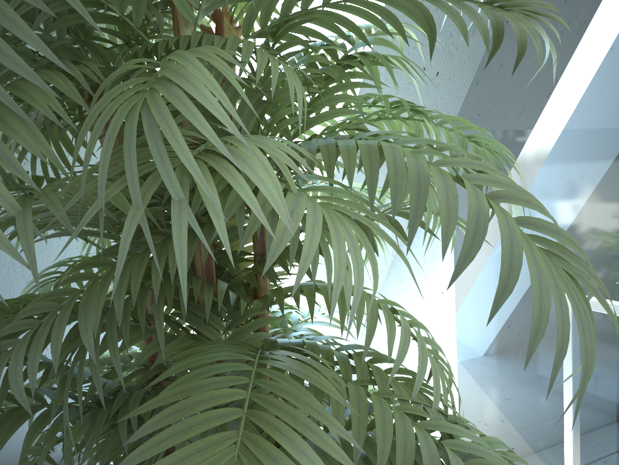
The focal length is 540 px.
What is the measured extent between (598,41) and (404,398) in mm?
1302

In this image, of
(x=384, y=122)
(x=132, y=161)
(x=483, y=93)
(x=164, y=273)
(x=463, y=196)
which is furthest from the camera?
(x=463, y=196)

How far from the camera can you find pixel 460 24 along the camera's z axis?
27.3 inches

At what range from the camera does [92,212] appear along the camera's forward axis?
1.02ft

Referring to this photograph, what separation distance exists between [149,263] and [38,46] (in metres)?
0.36

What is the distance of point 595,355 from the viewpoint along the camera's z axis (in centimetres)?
39

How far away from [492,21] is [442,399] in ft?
1.51

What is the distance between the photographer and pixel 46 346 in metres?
0.64

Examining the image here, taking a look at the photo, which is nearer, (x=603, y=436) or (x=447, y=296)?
(x=603, y=436)

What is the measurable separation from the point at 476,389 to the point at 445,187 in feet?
5.81

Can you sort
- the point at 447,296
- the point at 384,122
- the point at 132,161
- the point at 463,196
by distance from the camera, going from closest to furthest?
the point at 132,161 < the point at 384,122 < the point at 463,196 < the point at 447,296

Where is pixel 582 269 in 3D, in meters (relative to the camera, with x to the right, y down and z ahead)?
(0.20, 0.03, 0.40)

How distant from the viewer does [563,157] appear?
5.16ft

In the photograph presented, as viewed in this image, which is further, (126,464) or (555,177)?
(555,177)

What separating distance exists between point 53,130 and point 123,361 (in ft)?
1.26

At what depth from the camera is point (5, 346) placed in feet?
1.79

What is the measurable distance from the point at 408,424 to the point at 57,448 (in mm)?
2312

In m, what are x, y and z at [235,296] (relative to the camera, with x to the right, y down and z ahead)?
(-0.09, 0.08, 0.66)

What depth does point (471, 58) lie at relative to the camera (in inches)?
71.5

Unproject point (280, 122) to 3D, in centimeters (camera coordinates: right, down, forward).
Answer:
(-4, -15, 75)

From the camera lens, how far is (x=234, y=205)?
0.43 metres

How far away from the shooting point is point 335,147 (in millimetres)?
510

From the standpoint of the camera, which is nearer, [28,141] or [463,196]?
[28,141]
